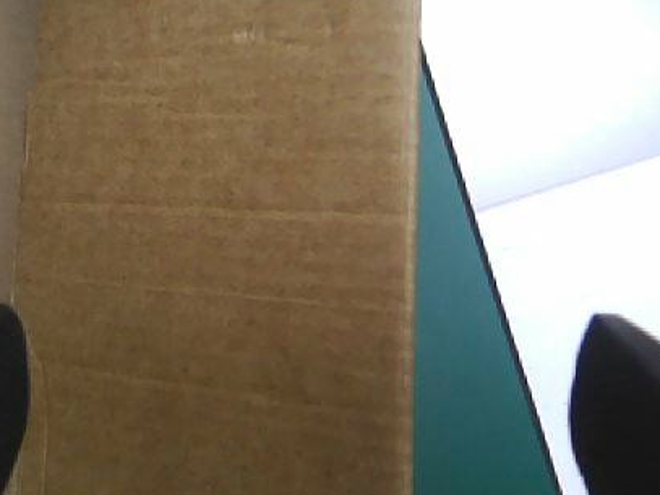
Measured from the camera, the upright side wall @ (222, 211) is 17.1 cm away.
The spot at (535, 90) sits 42.5 cm from the camera.
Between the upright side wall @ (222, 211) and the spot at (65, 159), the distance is 4.6 cm.
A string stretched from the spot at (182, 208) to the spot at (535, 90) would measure 29.8 cm.
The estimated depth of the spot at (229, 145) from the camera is 17.0 cm.
